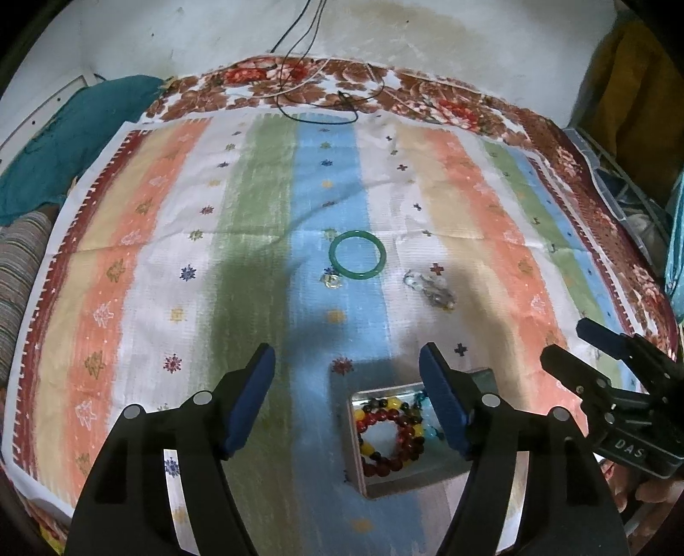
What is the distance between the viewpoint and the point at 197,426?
0.207 ft

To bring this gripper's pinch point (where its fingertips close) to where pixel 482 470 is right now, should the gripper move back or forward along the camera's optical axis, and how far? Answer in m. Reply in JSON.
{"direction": "back", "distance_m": 0.083}

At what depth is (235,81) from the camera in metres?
0.586

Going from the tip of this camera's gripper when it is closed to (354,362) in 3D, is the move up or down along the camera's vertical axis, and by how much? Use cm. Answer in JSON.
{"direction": "down", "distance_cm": 5.0}

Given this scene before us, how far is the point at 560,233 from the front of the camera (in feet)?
1.574

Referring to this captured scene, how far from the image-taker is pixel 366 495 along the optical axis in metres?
0.149

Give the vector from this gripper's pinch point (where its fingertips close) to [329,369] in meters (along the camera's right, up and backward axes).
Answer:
(-0.018, -0.056, -0.132)

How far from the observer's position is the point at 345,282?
1.055 feet

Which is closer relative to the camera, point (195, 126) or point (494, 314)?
point (494, 314)

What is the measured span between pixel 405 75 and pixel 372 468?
1001 mm

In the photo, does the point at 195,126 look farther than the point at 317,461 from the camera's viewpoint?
Yes

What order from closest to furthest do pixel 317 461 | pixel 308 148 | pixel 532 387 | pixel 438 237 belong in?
pixel 317 461, pixel 532 387, pixel 438 237, pixel 308 148

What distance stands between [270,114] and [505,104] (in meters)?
0.910

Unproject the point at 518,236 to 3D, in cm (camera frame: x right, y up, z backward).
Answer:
(33.5, 9.0, -42.7)

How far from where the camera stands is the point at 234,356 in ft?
0.822

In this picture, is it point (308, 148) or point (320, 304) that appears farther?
point (308, 148)

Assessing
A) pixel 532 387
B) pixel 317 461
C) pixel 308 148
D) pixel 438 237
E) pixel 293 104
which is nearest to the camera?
pixel 317 461

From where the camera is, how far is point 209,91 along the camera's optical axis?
552mm

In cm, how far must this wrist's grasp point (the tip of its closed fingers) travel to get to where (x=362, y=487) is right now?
12.3

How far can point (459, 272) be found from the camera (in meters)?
0.352

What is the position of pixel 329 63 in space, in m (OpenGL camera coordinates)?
(-0.055, 0.720, -0.640)

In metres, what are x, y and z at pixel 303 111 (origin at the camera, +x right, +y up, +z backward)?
(-0.108, 0.424, -0.549)

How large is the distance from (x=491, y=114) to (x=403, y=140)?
0.497 meters

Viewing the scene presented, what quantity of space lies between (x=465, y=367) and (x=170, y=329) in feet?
1.146

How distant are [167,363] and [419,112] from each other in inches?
32.43

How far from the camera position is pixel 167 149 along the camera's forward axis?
423 mm

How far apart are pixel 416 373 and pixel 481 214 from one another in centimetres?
33.1
